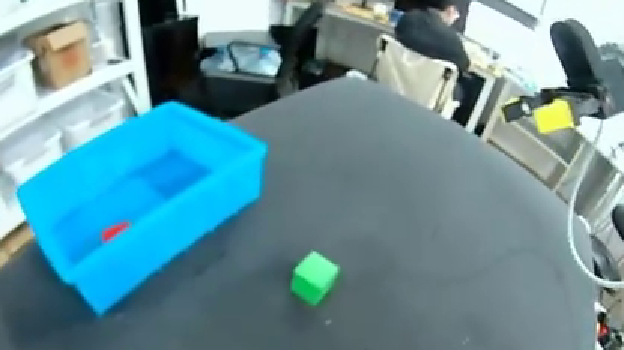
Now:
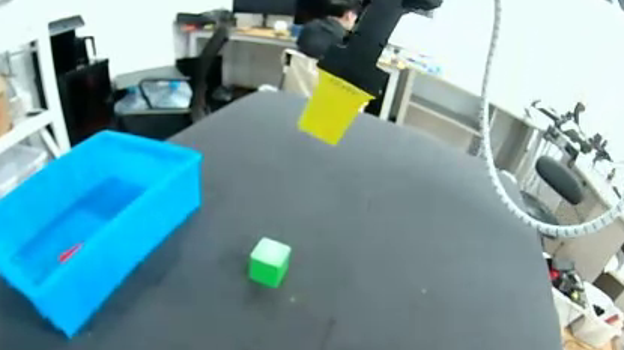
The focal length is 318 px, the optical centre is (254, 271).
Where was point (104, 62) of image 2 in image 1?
[194, 19]
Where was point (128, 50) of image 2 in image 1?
[221, 9]
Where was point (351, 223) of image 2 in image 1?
[411, 248]
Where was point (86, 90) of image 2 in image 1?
[172, 45]
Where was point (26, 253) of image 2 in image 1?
[70, 223]
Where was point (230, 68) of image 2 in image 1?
[325, 42]
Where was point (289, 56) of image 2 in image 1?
[385, 42]
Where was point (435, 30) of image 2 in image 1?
[534, 44]
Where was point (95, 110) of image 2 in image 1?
[180, 65]
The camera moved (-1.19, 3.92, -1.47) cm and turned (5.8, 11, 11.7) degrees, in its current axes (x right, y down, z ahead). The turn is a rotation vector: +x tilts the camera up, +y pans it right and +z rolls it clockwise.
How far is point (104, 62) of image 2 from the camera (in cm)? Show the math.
In image 1: (194, 19)
Lens distortion: too large to triangulate
Depth by eye: about 127.4 cm
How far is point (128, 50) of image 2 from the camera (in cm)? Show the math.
In image 1: (221, 9)
Lens distortion: too large to triangulate
Depth by eye: about 173.5 cm
